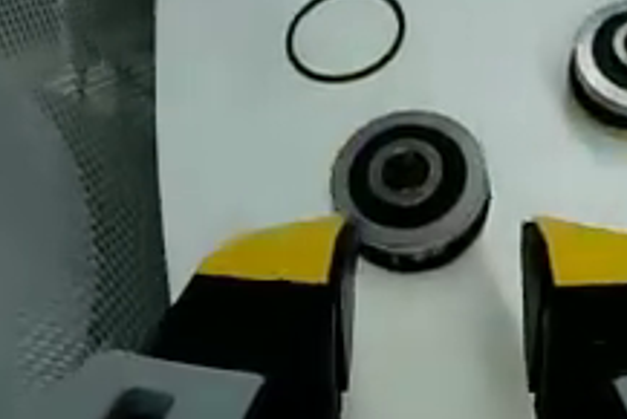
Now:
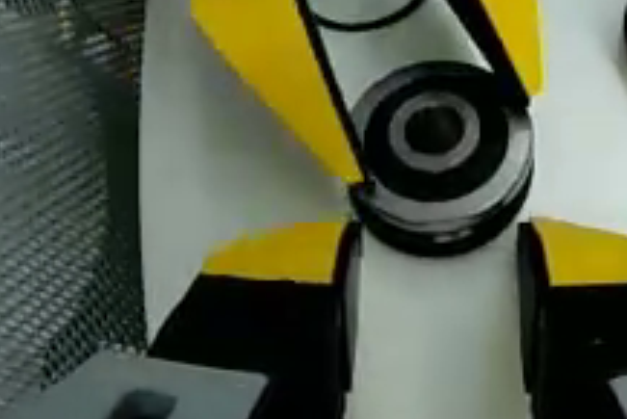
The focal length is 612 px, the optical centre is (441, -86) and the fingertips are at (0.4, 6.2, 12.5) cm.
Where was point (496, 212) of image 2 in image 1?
[462, 236]
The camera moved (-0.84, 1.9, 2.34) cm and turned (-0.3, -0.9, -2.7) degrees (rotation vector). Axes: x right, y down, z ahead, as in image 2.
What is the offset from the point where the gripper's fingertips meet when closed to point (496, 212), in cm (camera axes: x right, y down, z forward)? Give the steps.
Match in image 1: (462, 236)
Lens distortion: too large to triangulate
Depth by eye ≈ 11.5 cm
Right of the camera ≈ 1.1 cm
Down from the camera ≈ 6.1 cm
From the fingertips = (right, down, depth) - fingertips = (1.1, 6.1, 11.5) - (0.4, 6.2, 12.5) = (0.7, -0.1, -1.0) cm
Between the fingers? yes
